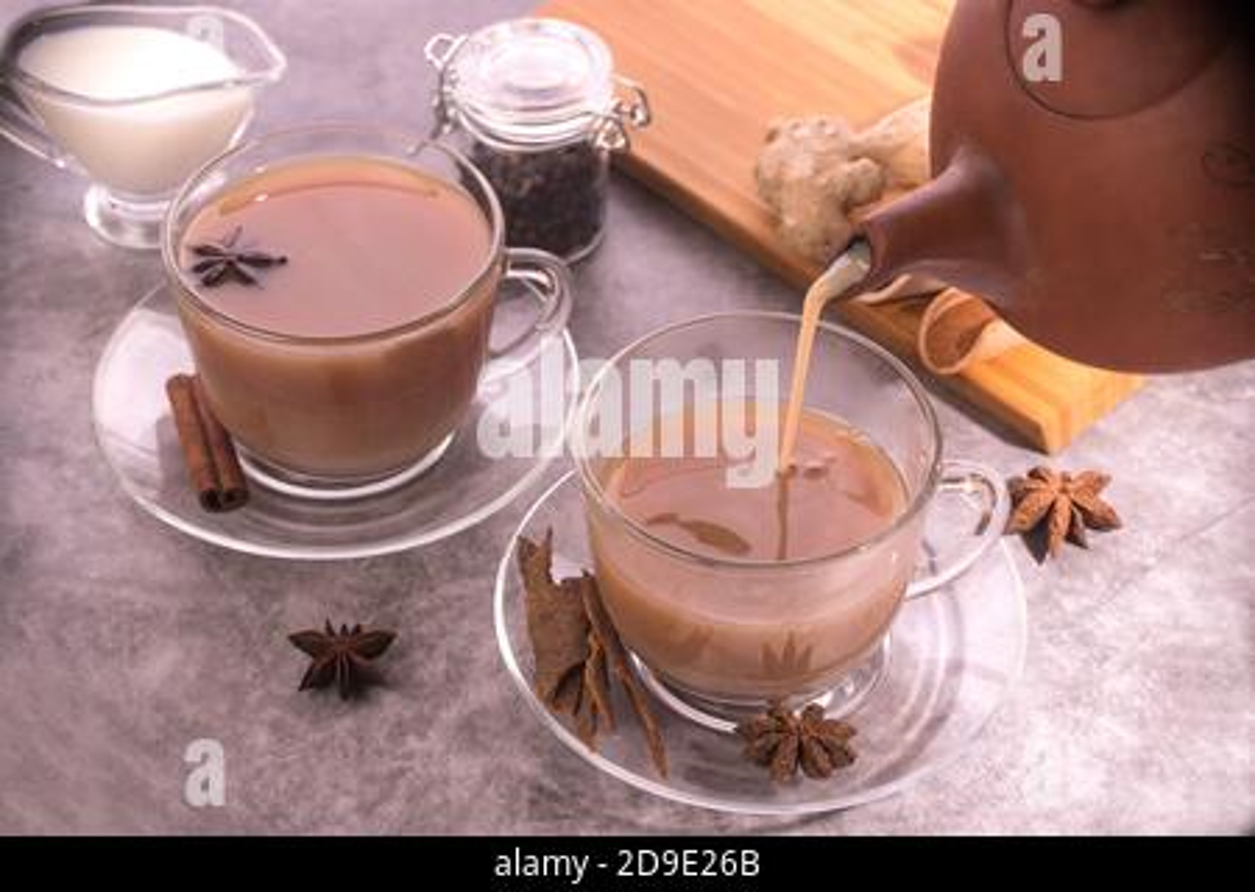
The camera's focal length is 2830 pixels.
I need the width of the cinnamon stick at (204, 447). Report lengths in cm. about 1.4 cm
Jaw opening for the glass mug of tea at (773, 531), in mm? about 103 mm
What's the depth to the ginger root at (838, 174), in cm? about 88.8 cm
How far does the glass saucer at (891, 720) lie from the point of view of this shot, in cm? about 76.3 cm
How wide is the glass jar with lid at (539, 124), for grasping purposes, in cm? about 5.7 cm
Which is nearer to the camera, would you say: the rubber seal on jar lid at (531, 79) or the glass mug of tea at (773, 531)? the glass mug of tea
